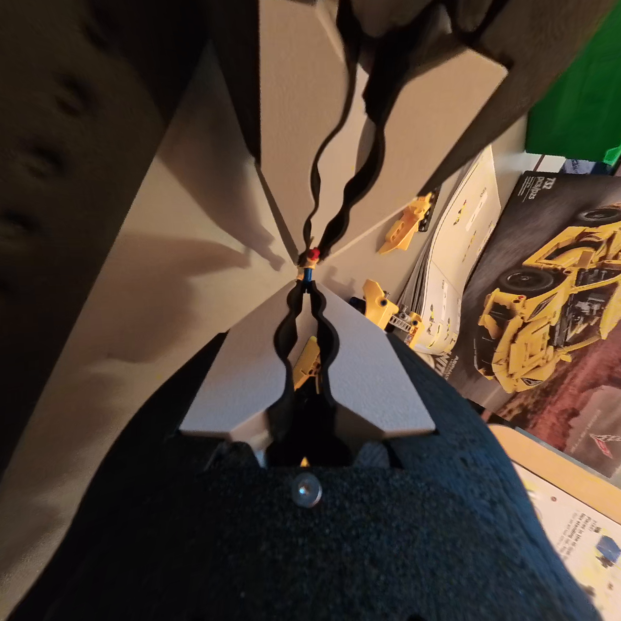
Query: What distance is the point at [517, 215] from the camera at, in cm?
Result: 42.7 centimetres
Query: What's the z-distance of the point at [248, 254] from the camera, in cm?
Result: 15.9 centimetres
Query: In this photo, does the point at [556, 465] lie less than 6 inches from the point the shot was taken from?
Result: No
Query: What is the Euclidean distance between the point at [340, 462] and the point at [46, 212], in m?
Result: 0.227 metres
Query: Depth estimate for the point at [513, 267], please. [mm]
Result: 425 millimetres
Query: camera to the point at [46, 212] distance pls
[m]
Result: 0.084 metres
